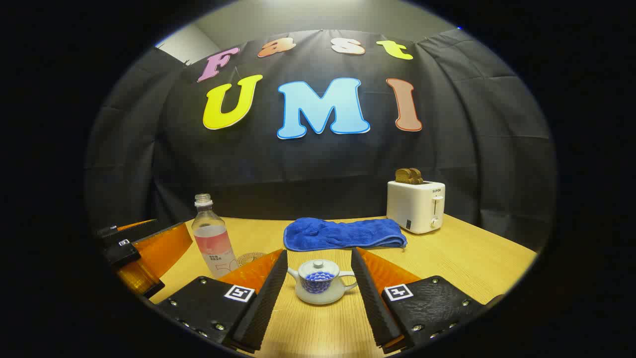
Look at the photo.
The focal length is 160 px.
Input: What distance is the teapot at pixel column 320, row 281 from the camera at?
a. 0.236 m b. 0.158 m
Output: b
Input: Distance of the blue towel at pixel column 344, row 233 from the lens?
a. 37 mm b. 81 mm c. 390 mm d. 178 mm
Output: c
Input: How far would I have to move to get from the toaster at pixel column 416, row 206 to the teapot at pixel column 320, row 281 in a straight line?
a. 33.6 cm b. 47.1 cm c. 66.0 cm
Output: a
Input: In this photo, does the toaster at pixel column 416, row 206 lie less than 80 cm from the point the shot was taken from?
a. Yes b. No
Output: a
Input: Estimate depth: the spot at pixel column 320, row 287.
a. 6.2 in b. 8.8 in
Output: a
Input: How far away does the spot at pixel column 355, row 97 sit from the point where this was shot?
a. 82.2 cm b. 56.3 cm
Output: b
